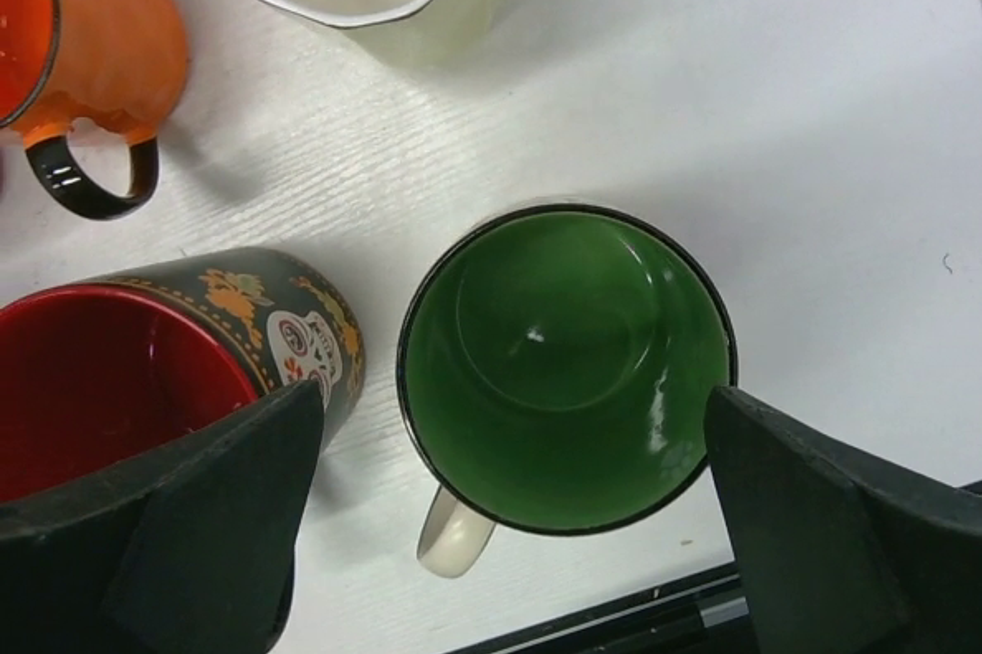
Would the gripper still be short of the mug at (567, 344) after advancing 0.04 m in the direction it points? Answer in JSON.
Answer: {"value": true}
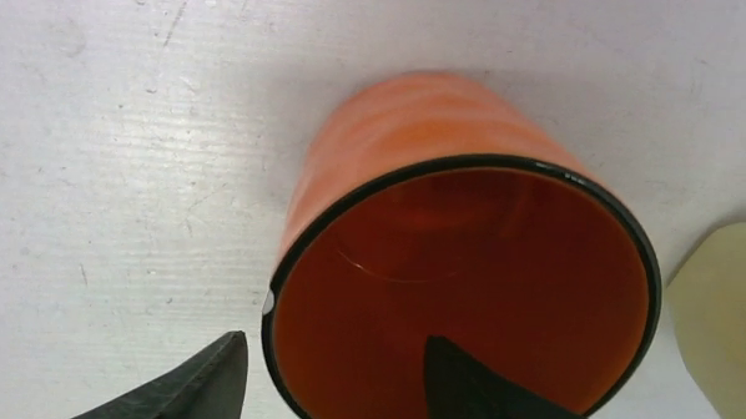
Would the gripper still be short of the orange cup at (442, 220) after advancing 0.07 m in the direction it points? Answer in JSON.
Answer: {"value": false}
